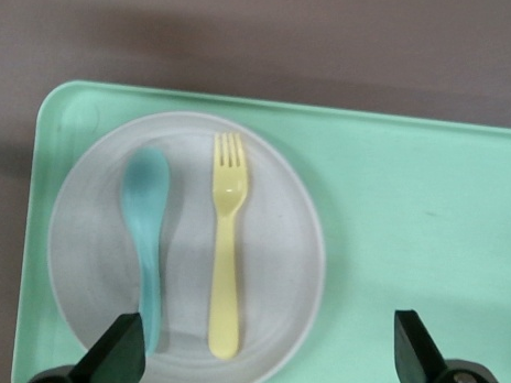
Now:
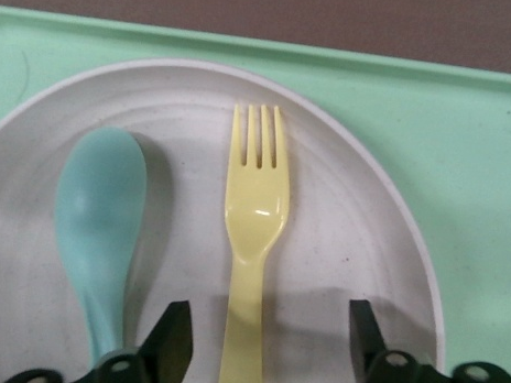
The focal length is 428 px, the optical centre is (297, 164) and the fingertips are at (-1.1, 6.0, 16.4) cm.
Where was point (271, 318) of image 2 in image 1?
[240, 249]
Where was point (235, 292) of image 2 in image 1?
[219, 235]
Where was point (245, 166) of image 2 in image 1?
[222, 166]
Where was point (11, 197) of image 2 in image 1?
[94, 188]
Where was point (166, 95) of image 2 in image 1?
[178, 128]
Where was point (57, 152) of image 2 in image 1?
[119, 161]
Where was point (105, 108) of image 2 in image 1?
[144, 136]
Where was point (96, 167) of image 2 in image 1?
[142, 170]
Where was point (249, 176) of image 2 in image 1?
[225, 171]
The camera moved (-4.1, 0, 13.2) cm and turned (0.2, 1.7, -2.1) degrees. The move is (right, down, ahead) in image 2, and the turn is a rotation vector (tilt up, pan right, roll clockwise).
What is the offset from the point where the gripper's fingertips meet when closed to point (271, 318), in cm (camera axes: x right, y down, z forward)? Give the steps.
Same point in image 1: (240, 249)
Lens distortion: small
With the camera's turn undone = (240, 249) rotated by (-0.2, -1.7, 2.1) degrees = (224, 249)
Shift in y = 249 - 318 = -69 px
Pixels from centre = 249 - 164 = 85 px
Depth = (focal length * move down - pixels from centre * move ahead) / shift = (428 * 0 - 85 * 13.2) / (-69) = (0 - 1122) / (-69) = -1122 / (-69) = 16.3 cm
Right of the camera = (x - centre x) * depth / focal length = (271 - 297) * 16.3 / 428 = -1.0 cm
Down from the camera = (y - centre y) * depth / focal length = (318 - 164) * 16.3 / 428 = 5.9 cm
From the fingertips = (right, down, depth) - fingertips = (-1.0, 5.9, 16.3) - (-1.1, 6.0, 16.4) = (0.1, -0.1, -0.1) cm
Between the fingers? yes
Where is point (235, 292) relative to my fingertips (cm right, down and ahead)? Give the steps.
Same point in image 1: (219, 235)
Lens distortion: small
With the camera's turn undone = (219, 235) rotated by (-0.2, -1.7, 2.1) degrees = (203, 234)
Shift in y = 234 - 292 = -58 px
Pixels from centre = 234 - 164 = 70 px
Depth = (focal length * move down - pixels from centre * move ahead) / shift = (428 * 0 - 70 * 13.2) / (-58) = (0 - 924) / (-58) = -924 / (-58) = 15.9 cm
Right of the camera = (x - centre x) * depth / focal length = (235 - 297) * 15.9 / 428 = -2.3 cm
Down from the camera = (y - centre y) * depth / focal length = (292 - 164) * 15.9 / 428 = 4.8 cm
From the fingertips = (right, down, depth) - fingertips = (-2.3, 4.8, 15.9) - (-1.1, 6.0, 16.4) = (-1.2, -1.2, -0.5) cm
Between the fingers? maybe
